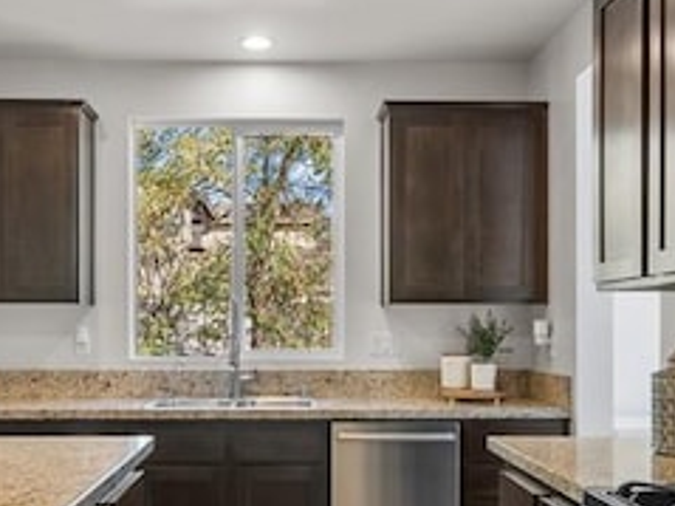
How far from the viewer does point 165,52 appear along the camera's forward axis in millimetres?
4538

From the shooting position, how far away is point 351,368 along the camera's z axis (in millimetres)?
4680

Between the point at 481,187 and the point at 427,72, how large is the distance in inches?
29.9

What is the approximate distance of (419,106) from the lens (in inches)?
174

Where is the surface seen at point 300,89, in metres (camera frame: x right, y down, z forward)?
(-0.20, -0.84, 4.78)

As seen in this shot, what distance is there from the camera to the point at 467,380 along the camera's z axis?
14.6ft

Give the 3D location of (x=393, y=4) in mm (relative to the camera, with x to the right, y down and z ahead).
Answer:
(229, -1026, 3895)

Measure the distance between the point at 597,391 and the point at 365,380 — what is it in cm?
122

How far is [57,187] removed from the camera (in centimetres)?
429

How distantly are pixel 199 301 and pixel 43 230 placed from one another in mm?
883

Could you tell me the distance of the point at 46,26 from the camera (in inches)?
163

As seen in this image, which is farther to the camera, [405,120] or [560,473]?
[405,120]

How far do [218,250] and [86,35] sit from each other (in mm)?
1242

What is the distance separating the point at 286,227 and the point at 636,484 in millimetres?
3053

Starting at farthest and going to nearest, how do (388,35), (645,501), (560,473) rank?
(388,35) → (560,473) → (645,501)

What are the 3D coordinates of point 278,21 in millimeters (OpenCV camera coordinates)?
(-268, -1014, 4101)

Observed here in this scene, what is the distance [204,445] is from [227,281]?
1070mm

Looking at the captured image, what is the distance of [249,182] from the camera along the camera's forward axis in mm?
4830

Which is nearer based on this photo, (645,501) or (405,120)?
(645,501)

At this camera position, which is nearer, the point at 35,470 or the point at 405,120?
the point at 35,470

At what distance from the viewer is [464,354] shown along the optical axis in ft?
15.2

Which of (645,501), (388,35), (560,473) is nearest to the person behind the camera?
(645,501)

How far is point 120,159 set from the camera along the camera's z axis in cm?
470
